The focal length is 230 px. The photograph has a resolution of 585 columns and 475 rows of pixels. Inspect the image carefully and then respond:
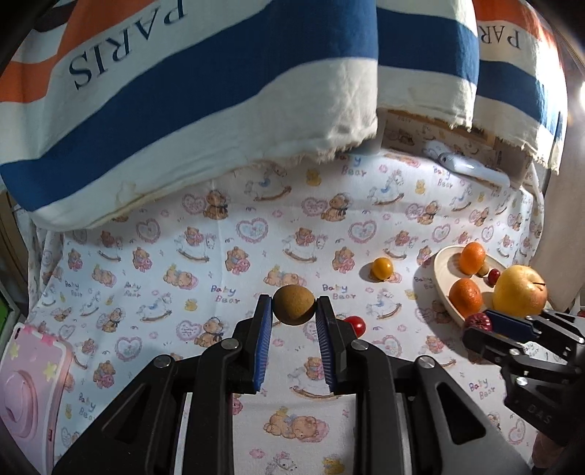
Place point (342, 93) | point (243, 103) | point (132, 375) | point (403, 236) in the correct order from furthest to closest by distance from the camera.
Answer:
point (403, 236) → point (132, 375) → point (243, 103) → point (342, 93)

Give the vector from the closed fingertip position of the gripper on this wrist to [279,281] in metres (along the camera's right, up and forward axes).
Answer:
(-0.014, -0.010, 0.133)

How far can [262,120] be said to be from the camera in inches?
4.55

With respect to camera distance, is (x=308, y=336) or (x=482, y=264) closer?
(x=308, y=336)

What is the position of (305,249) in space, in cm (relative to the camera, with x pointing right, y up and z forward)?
(1.7, -0.7, 27.1)

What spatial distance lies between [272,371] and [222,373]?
0.432 ft

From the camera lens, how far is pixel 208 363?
0.212 ft

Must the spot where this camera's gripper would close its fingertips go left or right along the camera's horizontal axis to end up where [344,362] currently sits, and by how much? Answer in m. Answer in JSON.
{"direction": "right", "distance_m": 0.020}

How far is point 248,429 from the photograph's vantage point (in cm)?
12.7

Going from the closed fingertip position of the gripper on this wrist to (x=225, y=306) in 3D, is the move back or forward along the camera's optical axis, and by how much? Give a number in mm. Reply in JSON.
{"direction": "forward", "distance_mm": 99}

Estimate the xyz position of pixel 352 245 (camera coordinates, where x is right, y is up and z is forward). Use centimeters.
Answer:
(7.6, -0.2, 27.4)

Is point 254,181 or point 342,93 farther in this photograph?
point 254,181

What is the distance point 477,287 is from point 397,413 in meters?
0.249

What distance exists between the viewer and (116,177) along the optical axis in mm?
141

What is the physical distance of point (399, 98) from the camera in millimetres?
155

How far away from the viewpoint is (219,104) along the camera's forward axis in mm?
125

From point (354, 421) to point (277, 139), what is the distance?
208mm

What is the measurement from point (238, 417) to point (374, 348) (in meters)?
0.137

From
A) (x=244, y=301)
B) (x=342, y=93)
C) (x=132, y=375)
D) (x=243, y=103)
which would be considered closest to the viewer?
(x=342, y=93)

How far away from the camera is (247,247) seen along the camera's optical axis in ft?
0.859

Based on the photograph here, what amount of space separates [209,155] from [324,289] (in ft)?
0.622

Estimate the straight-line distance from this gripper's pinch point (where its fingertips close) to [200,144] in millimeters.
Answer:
124

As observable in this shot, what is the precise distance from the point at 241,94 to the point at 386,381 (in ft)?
0.540

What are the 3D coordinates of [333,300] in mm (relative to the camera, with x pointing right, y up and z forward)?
(47, -64, 244)

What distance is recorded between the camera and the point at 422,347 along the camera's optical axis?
18.6 cm

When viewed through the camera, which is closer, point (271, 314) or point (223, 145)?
point (271, 314)

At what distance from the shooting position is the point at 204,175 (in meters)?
0.150
